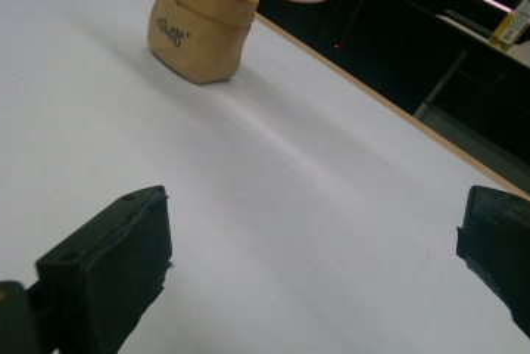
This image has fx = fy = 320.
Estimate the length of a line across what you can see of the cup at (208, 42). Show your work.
Physical size ~ 8.2 cm
Edges: (149, 42), (243, 42)
Apparent size = 243 - 149 = 94 px
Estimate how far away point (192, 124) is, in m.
0.235
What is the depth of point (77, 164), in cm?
17.1
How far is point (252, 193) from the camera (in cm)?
20.5
